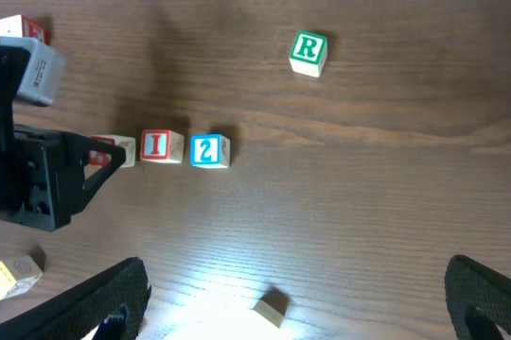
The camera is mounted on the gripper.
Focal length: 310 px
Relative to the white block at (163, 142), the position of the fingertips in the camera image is lower.
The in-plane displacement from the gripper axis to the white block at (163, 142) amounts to 5.0 in to the left and 1.2 in down.
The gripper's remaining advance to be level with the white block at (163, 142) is 8.3 in.
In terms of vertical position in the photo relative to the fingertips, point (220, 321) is further down.
